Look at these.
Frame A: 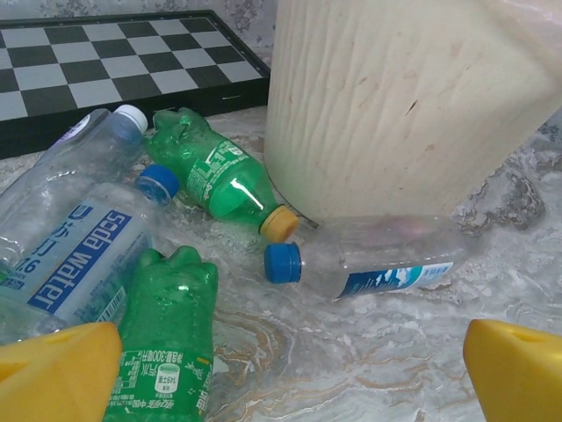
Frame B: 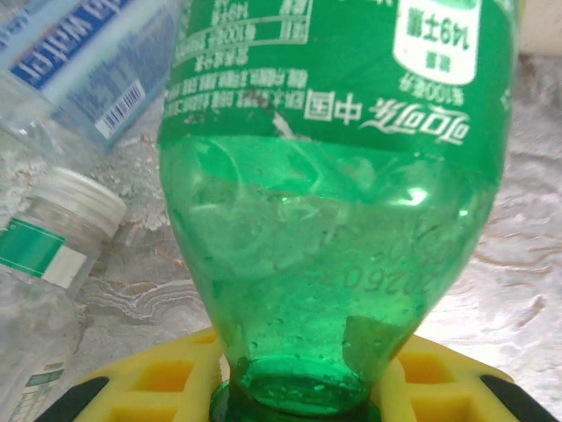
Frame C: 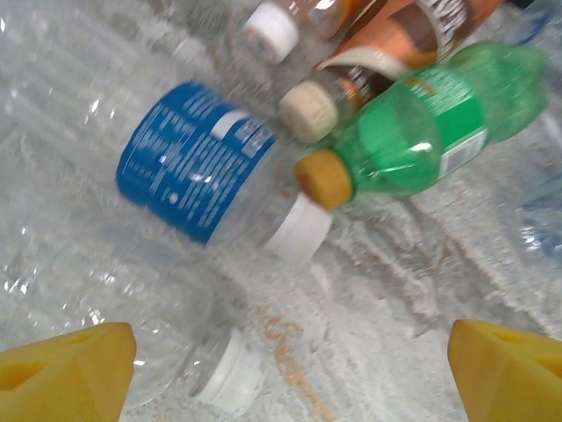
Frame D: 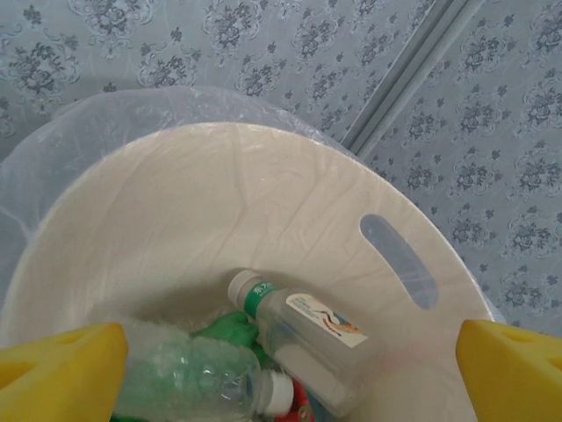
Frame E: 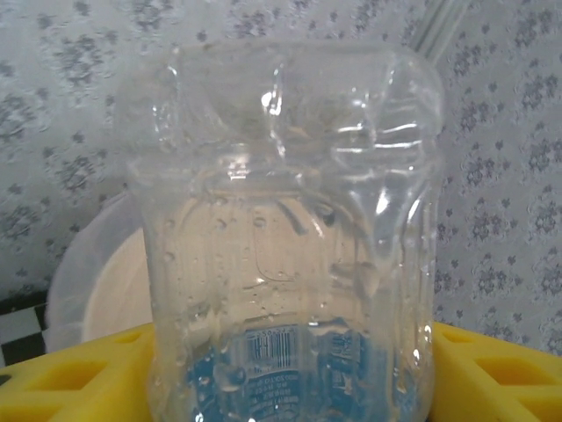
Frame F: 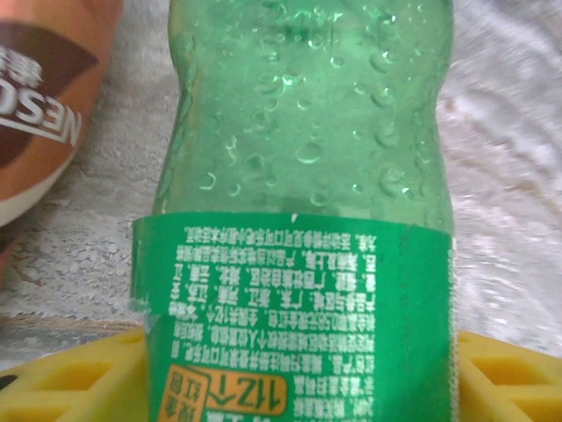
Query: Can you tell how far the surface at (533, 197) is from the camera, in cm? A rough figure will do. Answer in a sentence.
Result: The range from the camera to the surface at (533, 197) is 15 cm.
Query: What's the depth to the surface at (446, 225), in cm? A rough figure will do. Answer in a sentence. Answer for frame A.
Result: The range from the camera to the surface at (446, 225) is 29 cm.
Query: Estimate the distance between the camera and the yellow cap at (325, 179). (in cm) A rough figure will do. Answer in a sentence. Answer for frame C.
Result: The estimated depth of the yellow cap at (325, 179) from the camera is 16 cm.
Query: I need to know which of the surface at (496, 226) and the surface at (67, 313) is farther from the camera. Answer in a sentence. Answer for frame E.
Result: In terms of distance to the camera, between the surface at (496, 226) and the surface at (67, 313) the larger belongs to the surface at (496, 226).
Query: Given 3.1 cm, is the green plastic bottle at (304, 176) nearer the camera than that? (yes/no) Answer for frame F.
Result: No
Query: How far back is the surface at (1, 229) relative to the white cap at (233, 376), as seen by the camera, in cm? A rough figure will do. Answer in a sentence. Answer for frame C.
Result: From the camera, the surface at (1, 229) is more distant than the white cap at (233, 376) by 3 cm.
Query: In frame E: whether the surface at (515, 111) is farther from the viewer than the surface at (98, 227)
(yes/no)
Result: Yes
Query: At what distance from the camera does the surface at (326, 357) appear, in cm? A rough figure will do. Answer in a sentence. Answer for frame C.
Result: The estimated depth of the surface at (326, 357) from the camera is 19 cm.
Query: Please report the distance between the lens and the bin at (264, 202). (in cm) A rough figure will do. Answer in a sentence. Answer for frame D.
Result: The camera sees the bin at (264, 202) at a depth of 30 cm.
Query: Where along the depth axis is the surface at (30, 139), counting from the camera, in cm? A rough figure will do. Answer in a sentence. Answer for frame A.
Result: The estimated depth of the surface at (30, 139) from the camera is 31 cm.
